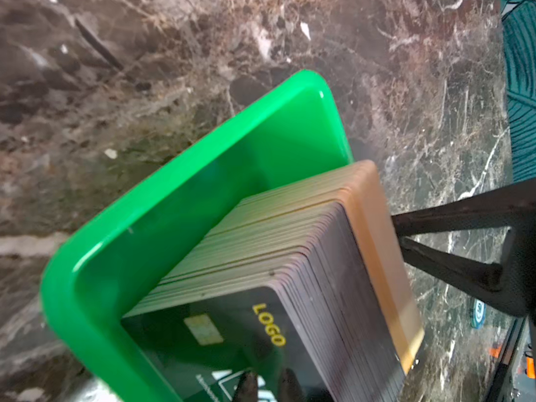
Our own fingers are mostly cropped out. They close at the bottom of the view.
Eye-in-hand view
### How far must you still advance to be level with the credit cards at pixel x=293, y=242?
~1.8 centimetres.

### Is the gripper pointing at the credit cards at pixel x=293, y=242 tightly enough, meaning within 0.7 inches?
No.

